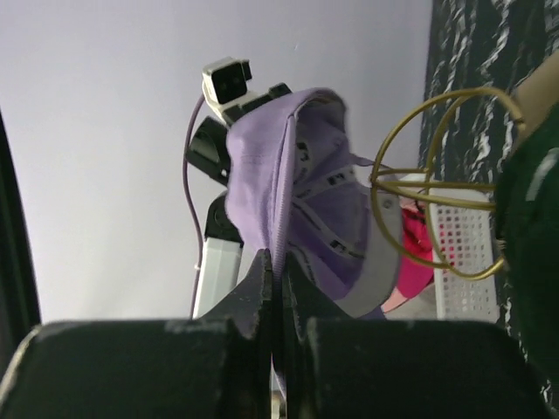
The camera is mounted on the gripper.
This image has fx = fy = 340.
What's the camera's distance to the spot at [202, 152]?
46.8 cm from the camera.

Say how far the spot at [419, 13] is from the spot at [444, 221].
Straight line: 49.3 cm.

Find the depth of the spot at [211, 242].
Roughly 48.6 cm from the viewpoint.

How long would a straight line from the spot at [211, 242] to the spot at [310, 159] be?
That's roughly 33.5 cm.

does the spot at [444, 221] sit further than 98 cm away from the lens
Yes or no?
No

